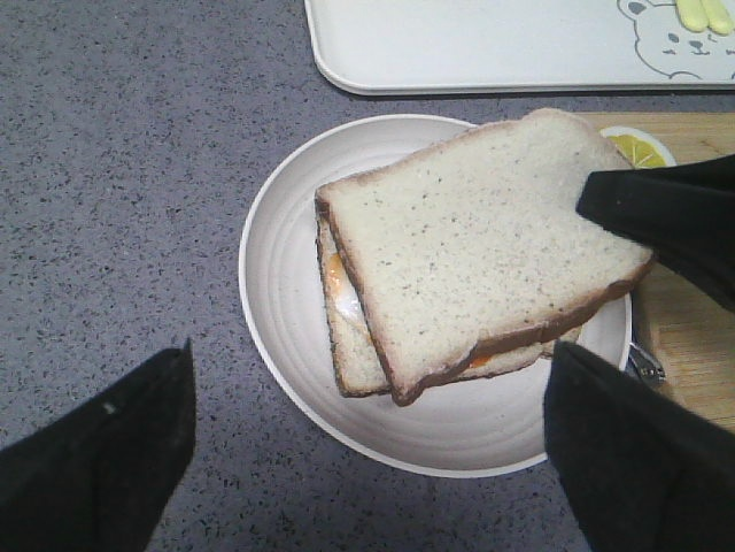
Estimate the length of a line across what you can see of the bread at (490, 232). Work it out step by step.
Actual span ≈ 10.0 cm
Endpoints: (453, 140), (535, 343)
Span in the image = √((535 − 453)² + (343 − 140)²) = 219 px
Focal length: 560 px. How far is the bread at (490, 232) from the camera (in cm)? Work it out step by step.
Depth = focal length × actual span ÷ span in the image = 560 × 10.0 ÷ 219 = 25.6 cm
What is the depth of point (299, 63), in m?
0.376
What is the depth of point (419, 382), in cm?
22.7
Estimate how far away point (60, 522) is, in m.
0.069
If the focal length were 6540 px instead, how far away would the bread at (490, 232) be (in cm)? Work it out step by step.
Depth = focal length × actual span ÷ span in the image = 6540 × 10.0 ÷ 219 = 298.6 cm
